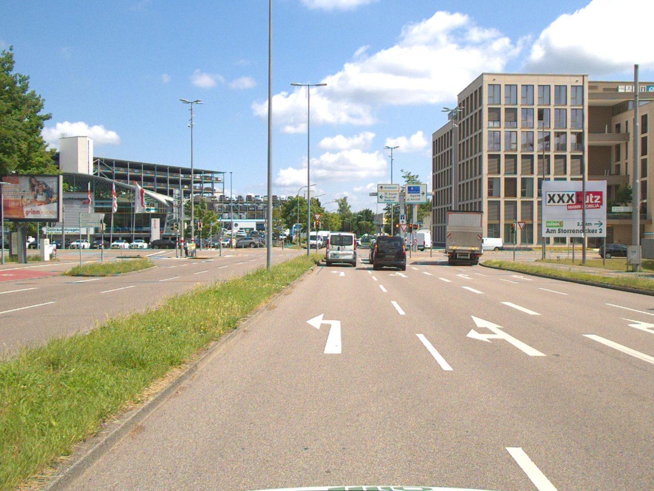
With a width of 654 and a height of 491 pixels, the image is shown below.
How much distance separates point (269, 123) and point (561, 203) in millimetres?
34507

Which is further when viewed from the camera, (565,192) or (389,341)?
(565,192)

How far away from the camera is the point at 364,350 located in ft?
30.7

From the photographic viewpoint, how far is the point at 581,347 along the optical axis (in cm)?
980

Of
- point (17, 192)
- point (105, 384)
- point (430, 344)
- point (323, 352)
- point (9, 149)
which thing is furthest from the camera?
point (9, 149)

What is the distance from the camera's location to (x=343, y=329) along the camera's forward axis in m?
11.5

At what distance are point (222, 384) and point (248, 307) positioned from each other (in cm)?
562

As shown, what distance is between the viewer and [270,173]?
78.2ft

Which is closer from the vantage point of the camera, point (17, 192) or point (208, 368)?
point (208, 368)

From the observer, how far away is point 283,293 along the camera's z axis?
1784 centimetres

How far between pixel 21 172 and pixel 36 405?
157 ft

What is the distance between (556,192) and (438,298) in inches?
1474

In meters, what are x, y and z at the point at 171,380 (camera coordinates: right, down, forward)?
(-1.58, 1.32, 6.79)

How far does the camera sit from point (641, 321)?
13.0 m

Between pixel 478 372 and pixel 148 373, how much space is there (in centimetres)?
381

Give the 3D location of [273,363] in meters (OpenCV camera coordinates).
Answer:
(-0.68, 1.42, 8.38)

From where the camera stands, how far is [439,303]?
648 inches

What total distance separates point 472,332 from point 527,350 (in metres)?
1.77

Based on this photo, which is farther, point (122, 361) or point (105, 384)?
point (122, 361)

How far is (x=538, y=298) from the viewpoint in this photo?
17983 millimetres

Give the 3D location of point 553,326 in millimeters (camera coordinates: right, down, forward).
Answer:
(4164, 1423, 12042)

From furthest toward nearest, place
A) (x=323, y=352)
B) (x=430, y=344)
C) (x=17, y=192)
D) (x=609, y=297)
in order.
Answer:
(x=17, y=192), (x=609, y=297), (x=430, y=344), (x=323, y=352)

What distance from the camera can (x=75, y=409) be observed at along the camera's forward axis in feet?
16.0
